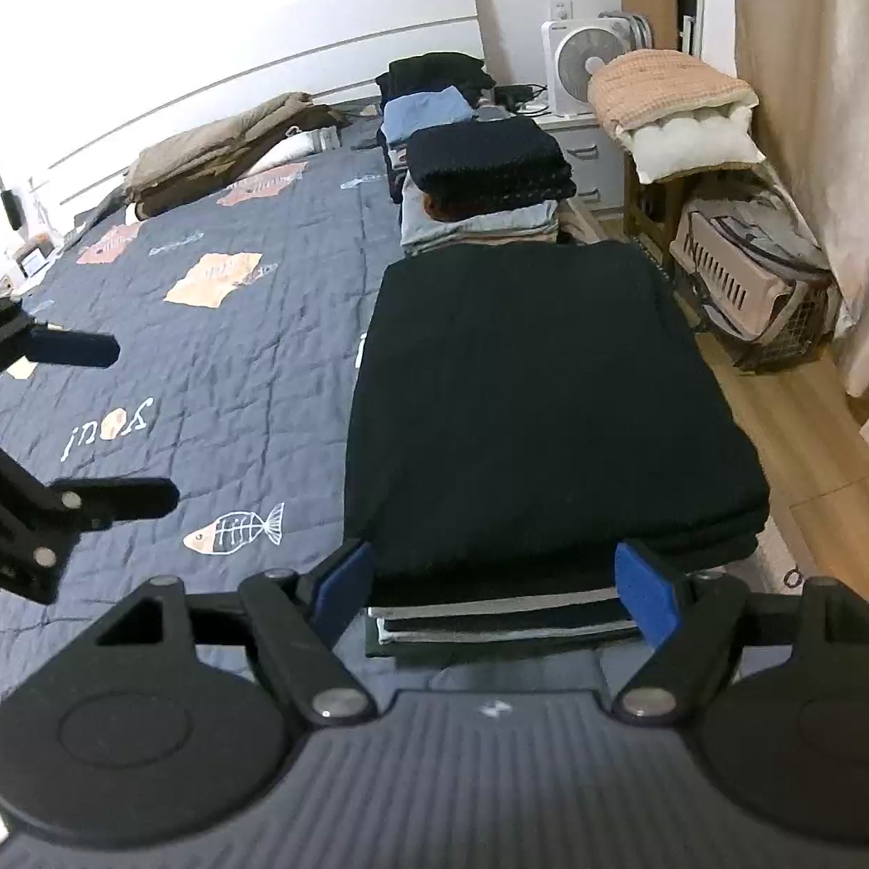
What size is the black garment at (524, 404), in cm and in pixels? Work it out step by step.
Real size ~ 26.4 cm
Endpoints: (351, 414), (721, 394)
Size in the image = sqrt((721 - 351)**2 + (414 - 394)**2) = 371 px
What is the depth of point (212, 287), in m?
0.853
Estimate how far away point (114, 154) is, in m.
1.331
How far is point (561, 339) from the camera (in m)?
0.378
